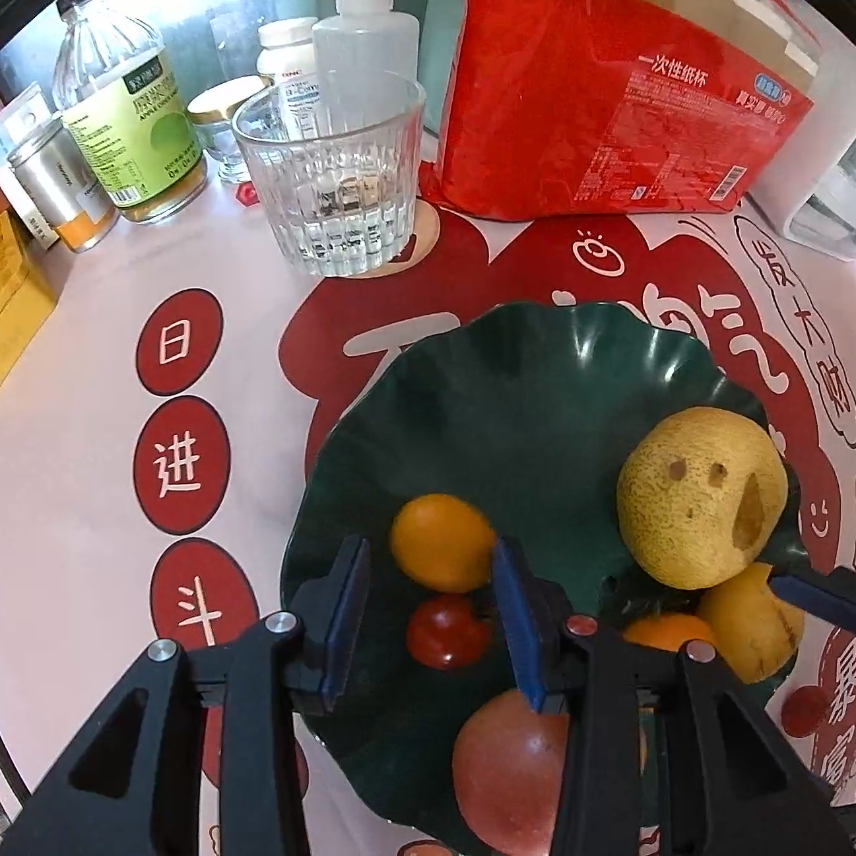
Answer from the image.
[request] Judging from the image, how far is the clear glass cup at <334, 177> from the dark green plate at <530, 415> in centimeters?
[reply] 12.5 centimetres.
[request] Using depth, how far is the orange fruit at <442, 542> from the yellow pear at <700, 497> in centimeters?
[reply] 8.1 centimetres.
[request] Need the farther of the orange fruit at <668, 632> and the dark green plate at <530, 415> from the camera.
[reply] The dark green plate.
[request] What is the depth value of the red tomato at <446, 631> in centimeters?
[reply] 12.0 centimetres.
